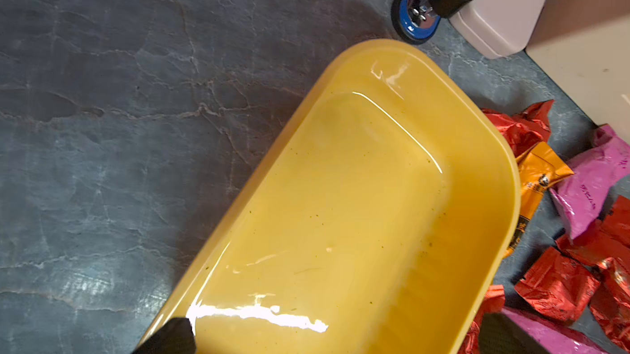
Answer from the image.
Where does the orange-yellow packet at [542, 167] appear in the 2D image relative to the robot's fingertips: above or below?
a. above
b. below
a

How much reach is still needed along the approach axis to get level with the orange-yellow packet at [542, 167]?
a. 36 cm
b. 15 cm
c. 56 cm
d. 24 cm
b

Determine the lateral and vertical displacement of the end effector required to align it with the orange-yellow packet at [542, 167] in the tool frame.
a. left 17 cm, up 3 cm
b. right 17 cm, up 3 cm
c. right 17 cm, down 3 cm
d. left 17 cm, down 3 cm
c

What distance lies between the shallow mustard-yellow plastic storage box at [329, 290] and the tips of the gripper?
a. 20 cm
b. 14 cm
b

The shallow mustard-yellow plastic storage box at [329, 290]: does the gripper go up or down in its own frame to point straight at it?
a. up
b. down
b

